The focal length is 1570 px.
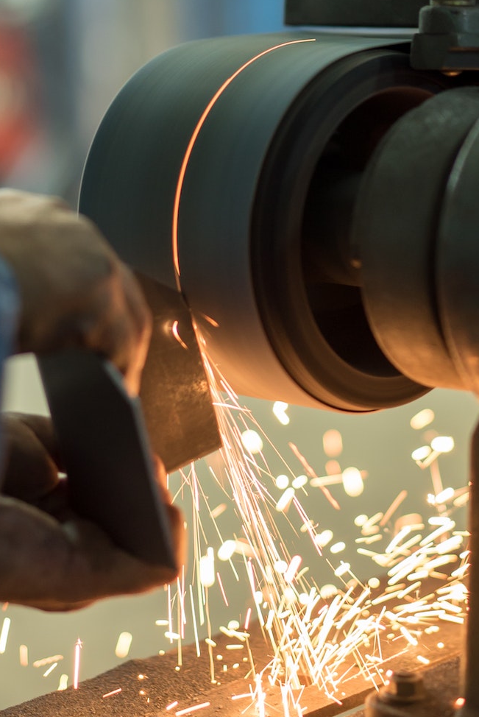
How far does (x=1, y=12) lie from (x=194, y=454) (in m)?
5.27

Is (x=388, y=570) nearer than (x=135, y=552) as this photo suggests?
No

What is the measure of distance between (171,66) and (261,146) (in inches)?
6.2

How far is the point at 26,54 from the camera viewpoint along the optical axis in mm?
6041

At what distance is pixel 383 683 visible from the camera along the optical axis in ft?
3.43

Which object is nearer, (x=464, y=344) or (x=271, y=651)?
(x=464, y=344)

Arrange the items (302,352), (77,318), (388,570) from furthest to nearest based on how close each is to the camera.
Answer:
(388,570), (302,352), (77,318)

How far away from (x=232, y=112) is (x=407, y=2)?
0.51 ft

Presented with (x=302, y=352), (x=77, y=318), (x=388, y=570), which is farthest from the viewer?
(x=388, y=570)

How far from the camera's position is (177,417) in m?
1.05

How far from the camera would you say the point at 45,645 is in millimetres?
2791

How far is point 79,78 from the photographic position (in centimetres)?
579

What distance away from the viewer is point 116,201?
104 centimetres

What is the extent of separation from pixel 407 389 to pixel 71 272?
33 cm

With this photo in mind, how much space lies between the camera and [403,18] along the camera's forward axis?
105cm

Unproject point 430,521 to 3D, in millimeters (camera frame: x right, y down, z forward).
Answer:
(147, 124, 1220)

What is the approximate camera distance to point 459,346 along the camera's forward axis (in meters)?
0.86

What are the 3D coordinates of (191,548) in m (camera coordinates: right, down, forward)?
(-0.09, 0.37, 3.09)

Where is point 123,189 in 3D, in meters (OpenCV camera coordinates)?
(-0.08, -0.11, 1.04)

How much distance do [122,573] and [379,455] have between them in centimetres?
255

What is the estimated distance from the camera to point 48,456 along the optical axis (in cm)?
101

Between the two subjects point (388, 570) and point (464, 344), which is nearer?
point (464, 344)

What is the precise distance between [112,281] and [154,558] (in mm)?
160
